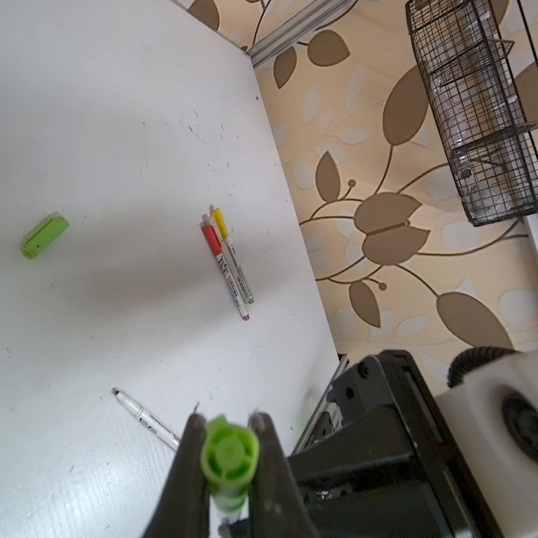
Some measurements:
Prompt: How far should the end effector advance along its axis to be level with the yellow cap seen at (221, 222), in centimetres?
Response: 36.3 cm

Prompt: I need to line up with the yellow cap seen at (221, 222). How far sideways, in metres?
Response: 0.011 m left

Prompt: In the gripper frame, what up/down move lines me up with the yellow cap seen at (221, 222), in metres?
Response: 0.087 m down

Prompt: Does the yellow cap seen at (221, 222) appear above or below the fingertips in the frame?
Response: above

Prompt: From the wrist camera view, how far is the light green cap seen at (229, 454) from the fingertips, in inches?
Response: 1.2 in

